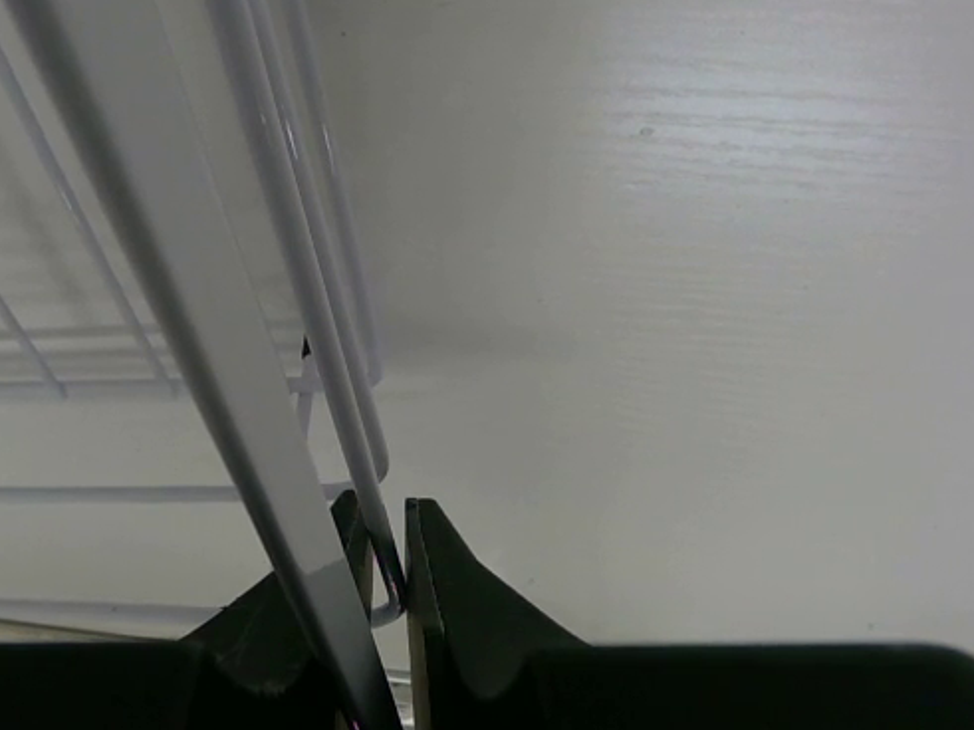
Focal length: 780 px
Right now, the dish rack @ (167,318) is 9 cm from the gripper tips.
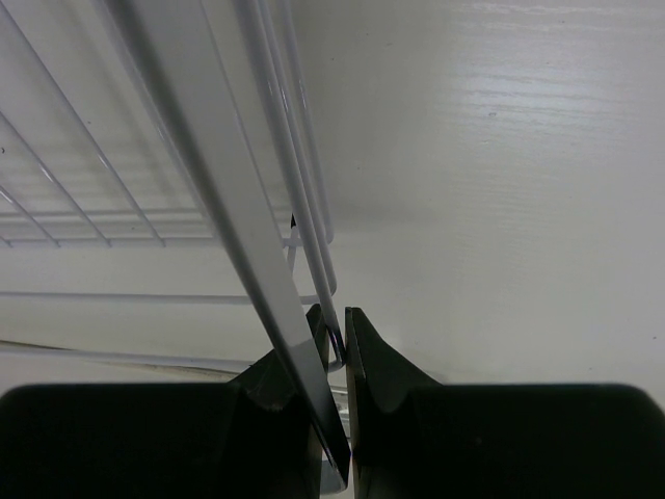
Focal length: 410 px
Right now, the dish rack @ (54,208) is 17 cm from the gripper tips.
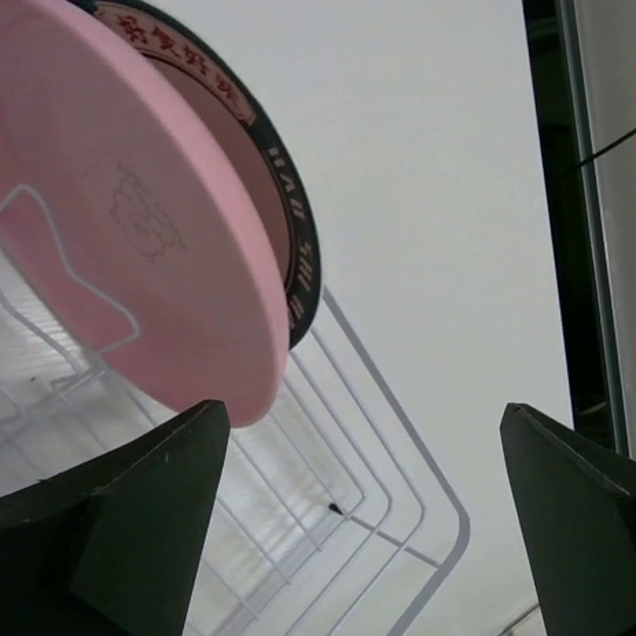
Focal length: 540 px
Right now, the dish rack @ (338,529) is 30 cm from the gripper tips.
